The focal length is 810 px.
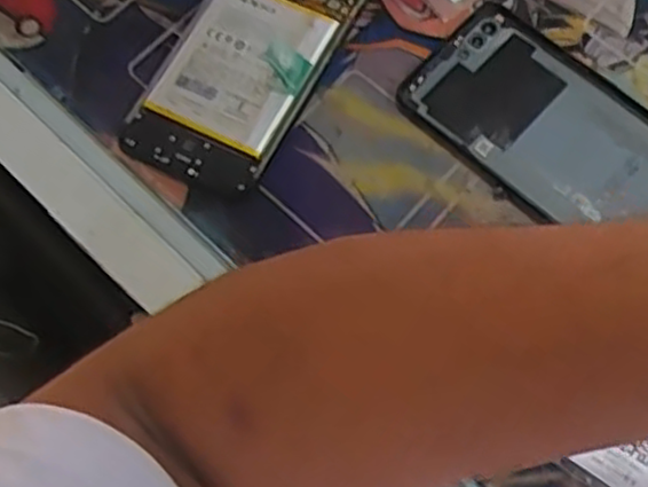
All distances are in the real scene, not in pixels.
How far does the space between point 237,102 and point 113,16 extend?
8.3 cm

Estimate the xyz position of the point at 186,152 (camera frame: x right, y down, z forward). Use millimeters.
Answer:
(-63, -42, 386)

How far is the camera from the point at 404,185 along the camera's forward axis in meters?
0.38

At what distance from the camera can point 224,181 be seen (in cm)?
38.1

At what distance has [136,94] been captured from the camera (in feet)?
1.32

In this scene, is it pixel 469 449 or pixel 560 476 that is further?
pixel 560 476

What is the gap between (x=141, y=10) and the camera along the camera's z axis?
0.42 metres

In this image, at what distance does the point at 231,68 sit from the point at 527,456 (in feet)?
0.82

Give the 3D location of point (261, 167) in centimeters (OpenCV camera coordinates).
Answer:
(-2.8, -3.5, 38.3)

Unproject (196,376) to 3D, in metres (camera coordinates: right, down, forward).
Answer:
(-0.036, 0.038, 0.241)

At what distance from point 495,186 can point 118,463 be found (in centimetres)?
21.7

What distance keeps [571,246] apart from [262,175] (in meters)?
0.21

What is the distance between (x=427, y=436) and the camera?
0.707 feet

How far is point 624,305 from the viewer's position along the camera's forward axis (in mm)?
171

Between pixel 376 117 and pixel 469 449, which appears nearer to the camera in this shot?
pixel 469 449

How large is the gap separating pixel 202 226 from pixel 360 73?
4.20 inches

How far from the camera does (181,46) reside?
40.7 cm

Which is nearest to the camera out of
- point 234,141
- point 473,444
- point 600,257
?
point 600,257

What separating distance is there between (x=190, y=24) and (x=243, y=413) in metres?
0.24

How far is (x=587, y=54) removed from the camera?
1.279 feet

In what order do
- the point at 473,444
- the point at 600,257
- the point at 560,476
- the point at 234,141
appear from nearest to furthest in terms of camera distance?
1. the point at 600,257
2. the point at 473,444
3. the point at 560,476
4. the point at 234,141

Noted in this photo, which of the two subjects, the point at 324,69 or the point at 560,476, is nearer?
the point at 560,476

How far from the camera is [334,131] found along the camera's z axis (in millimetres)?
391
